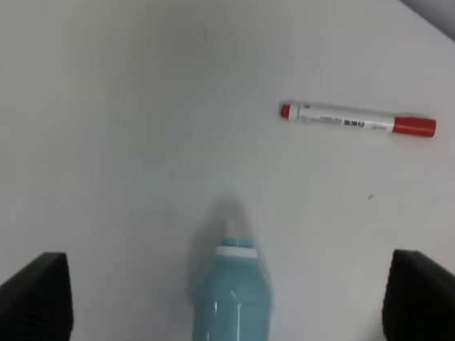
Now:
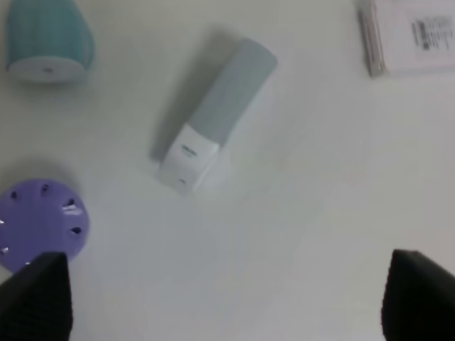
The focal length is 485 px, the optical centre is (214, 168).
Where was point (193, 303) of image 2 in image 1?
out of view
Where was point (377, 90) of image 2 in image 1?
out of view
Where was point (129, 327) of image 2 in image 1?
out of view
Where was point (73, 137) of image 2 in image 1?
out of view
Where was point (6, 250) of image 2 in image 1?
out of view
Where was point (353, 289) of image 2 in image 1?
out of view
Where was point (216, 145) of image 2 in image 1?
out of view
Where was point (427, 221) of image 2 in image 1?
out of view
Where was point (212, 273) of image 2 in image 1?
out of view
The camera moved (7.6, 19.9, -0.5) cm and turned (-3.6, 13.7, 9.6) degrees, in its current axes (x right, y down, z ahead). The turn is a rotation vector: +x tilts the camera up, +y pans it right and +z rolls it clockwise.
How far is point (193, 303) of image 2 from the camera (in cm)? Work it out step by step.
Match in image 1: out of view, so can't triangulate
Estimated depth ≈ 43.7 cm
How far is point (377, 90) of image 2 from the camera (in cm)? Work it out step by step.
Match in image 1: out of view, so can't triangulate
Estimated depth ≈ 48.7 cm
